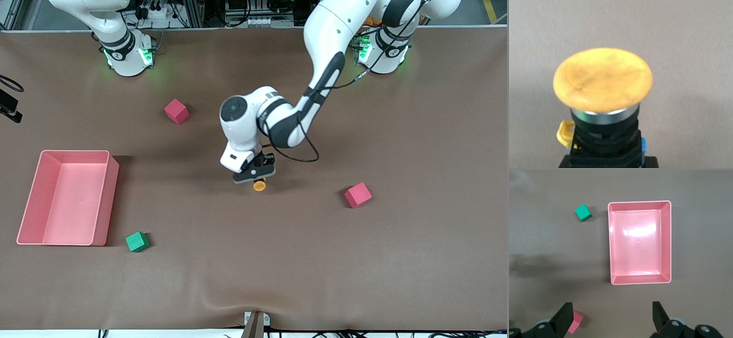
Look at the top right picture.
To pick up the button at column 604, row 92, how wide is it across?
3.7 cm
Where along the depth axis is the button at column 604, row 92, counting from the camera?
9.9 cm
